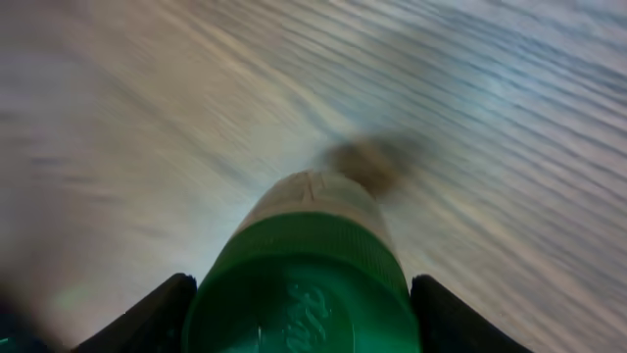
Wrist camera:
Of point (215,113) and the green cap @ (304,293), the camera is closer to the green cap @ (304,293).
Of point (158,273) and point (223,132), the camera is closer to point (223,132).
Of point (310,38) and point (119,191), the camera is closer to point (310,38).
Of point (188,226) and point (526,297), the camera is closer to point (526,297).
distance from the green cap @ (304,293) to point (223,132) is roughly 16.8 cm
